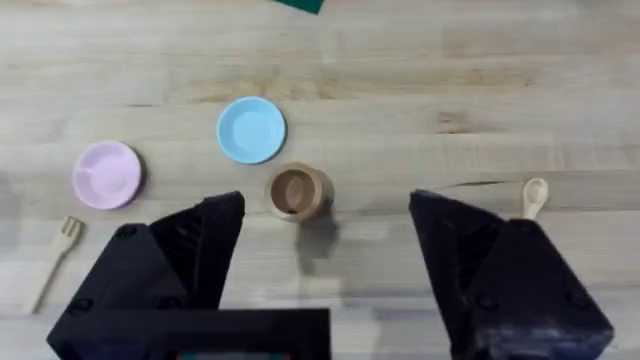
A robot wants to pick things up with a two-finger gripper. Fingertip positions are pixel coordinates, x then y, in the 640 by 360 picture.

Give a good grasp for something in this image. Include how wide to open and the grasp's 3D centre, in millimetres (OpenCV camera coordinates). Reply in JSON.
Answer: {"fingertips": [[275, 224], [319, 165]], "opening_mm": 79, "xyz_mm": [-28, 21, 389]}

